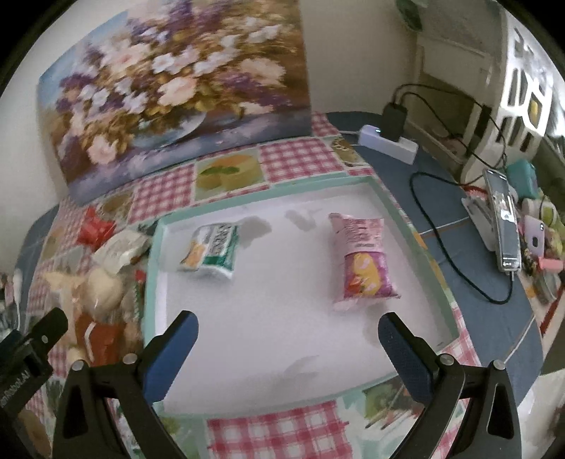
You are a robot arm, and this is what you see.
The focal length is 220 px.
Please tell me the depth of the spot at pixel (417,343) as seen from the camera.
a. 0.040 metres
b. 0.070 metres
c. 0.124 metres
b. 0.070 metres
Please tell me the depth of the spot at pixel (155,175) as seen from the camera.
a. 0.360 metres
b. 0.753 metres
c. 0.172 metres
a. 0.360 metres
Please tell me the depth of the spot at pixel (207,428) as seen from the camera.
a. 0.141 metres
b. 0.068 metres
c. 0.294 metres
a. 0.141 metres
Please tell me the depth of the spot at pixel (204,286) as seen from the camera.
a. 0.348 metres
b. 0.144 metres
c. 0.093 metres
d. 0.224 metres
d. 0.224 metres
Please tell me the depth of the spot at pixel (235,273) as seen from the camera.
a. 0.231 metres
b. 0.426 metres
a. 0.231 metres
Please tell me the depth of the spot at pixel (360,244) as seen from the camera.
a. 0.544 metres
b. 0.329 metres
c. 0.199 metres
c. 0.199 metres
